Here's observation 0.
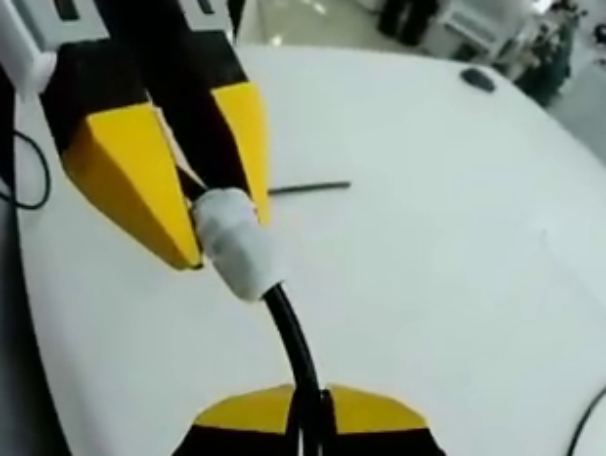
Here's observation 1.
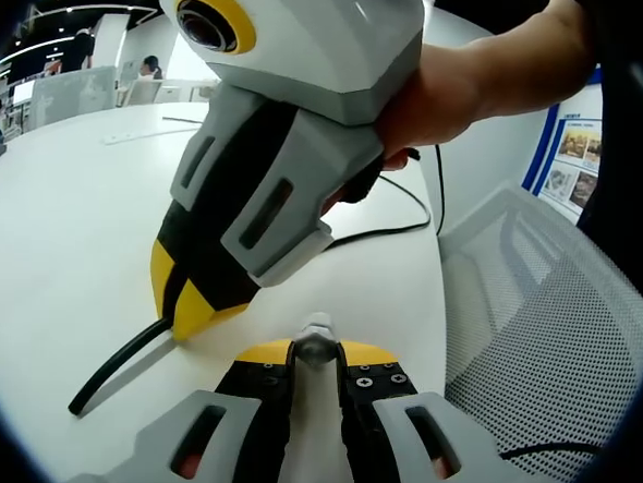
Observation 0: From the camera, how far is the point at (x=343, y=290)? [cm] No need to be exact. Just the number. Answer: 36
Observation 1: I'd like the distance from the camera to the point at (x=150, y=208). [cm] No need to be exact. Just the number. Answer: 18
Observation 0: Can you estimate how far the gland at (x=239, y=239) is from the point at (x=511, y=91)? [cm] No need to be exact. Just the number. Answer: 114
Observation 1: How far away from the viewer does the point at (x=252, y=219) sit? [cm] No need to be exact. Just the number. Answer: 8
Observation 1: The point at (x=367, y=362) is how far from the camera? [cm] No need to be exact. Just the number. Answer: 9
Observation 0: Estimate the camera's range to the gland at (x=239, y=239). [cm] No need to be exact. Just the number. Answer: 11
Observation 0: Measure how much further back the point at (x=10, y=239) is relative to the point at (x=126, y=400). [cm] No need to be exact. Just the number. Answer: 5
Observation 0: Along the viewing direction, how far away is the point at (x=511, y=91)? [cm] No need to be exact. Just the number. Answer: 101
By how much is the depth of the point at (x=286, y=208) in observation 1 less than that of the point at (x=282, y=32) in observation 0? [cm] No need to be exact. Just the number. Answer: 269
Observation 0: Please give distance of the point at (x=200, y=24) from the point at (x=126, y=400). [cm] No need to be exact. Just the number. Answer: 23
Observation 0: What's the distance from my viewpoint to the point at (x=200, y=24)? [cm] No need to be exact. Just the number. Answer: 13
